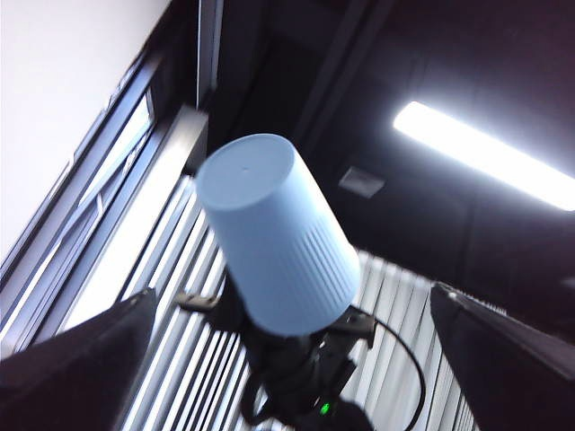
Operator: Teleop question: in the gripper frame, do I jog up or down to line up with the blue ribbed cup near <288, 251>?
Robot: Down.
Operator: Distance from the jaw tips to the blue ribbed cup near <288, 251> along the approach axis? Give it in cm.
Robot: About 9.5 cm.
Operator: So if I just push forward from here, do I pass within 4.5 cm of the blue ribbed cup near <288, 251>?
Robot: Yes.
